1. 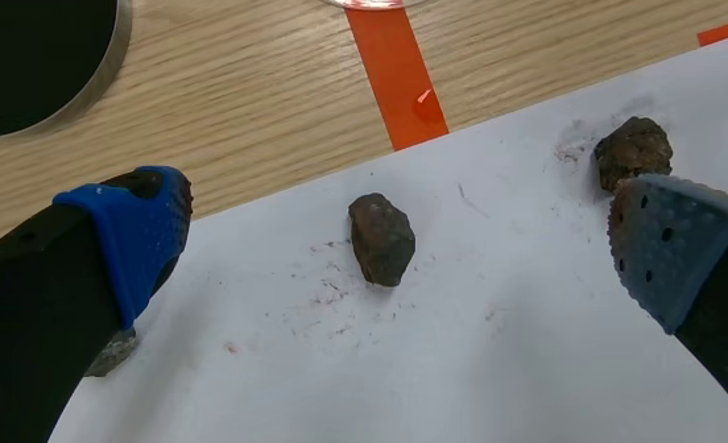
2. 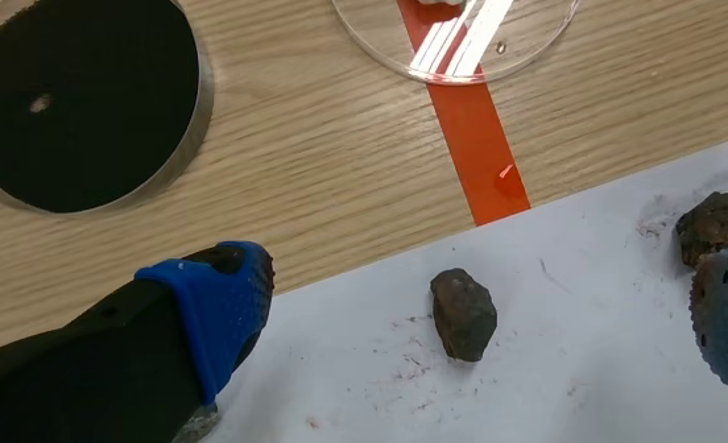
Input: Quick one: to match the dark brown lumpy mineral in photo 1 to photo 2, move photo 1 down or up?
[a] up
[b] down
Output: [b] down
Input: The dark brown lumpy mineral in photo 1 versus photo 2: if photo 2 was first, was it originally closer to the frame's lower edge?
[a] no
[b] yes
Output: [b] yes
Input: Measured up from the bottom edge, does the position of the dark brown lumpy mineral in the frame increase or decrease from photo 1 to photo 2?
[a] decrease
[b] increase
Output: [a] decrease
